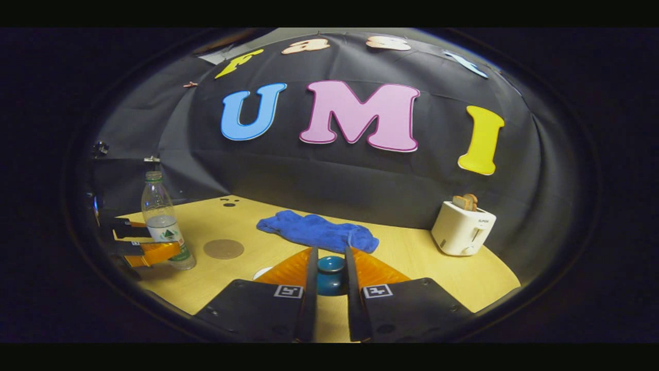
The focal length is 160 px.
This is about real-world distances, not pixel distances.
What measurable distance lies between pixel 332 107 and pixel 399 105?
221 millimetres

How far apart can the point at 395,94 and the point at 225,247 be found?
707 millimetres

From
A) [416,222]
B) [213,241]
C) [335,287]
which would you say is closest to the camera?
[335,287]

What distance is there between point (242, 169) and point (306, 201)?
0.349 meters

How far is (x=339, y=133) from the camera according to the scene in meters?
0.461

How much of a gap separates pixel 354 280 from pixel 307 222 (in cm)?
40.9

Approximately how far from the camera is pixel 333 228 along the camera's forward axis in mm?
469

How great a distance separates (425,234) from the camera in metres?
0.484

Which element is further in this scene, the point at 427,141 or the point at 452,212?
the point at 427,141

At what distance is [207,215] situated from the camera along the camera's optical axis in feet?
1.459

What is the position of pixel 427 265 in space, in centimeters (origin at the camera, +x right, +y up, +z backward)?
(25.2, -19.7, -30.0)

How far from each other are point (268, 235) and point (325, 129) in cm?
41.2

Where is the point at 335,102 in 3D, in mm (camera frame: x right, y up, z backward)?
(20, 356, -419)

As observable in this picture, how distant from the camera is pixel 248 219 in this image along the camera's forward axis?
1.592 feet

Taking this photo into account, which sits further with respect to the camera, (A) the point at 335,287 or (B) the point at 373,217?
(B) the point at 373,217

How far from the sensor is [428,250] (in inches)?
14.68

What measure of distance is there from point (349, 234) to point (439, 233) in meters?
0.299

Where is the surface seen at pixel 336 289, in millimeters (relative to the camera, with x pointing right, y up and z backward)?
(5, -79, -98)

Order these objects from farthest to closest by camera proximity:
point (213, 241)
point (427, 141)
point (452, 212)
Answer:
point (427, 141)
point (452, 212)
point (213, 241)

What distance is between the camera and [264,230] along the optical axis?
41.8 centimetres

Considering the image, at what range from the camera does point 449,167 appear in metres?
0.400

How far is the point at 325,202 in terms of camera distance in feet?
1.896

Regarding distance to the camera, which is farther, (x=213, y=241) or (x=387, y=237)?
(x=387, y=237)
